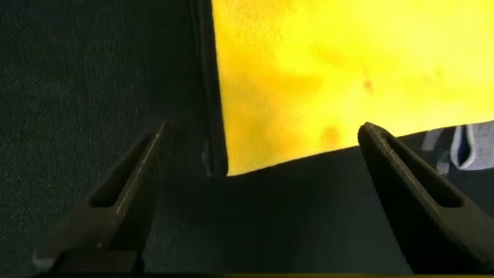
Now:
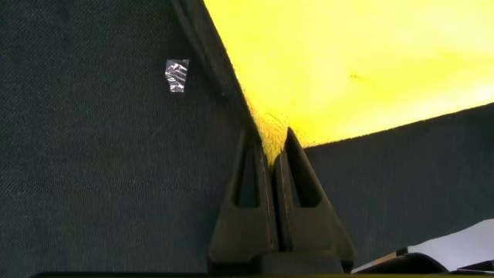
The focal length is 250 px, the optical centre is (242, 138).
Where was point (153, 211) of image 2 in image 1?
out of view
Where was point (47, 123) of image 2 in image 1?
[60, 217]
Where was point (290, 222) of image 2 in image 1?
on the gripper
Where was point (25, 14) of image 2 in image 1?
[33, 88]
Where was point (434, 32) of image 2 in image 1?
out of view
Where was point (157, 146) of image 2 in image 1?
[187, 233]
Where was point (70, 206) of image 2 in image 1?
out of view
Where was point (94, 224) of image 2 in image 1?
out of view
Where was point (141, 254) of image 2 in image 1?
out of view
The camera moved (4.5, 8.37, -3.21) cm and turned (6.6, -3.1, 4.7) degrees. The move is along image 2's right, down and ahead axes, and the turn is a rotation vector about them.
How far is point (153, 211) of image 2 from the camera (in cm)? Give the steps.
In image 1: out of view, so can't triangulate
Depth ≈ 20.4 cm
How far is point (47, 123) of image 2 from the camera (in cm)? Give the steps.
In image 1: (60, 217)
Lens distortion: small
With the camera's turn undone = (60, 217) rotated by (-6.6, 3.1, -4.7) degrees = (80, 261)
Shift in y = 261 - 123 = 138 px
Pixels from centre = 261 - 138 = 123 px
Depth = (focal length * move down - pixels from centre * move ahead) / shift = (250 * 8.37 - 123 * (-3.21)) / 138 = (2092.5 - (-394.83)) / 138 = 2487.33 / 138 = 18.0 cm
